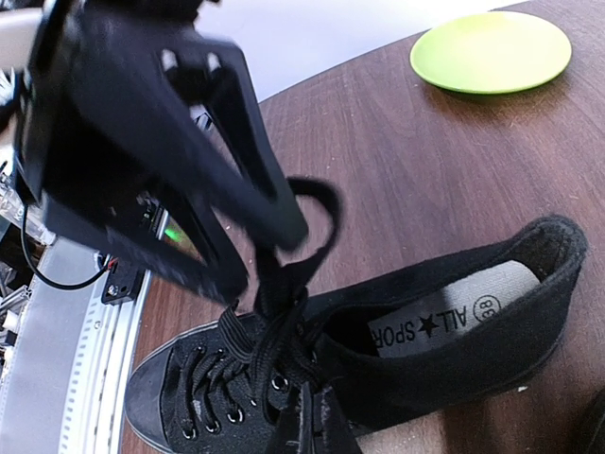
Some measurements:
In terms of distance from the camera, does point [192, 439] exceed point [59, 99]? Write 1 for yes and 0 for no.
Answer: 1
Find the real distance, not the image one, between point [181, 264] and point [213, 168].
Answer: Around 41 millimetres, point to point.
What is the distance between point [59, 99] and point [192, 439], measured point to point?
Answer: Roughly 154 millimetres.
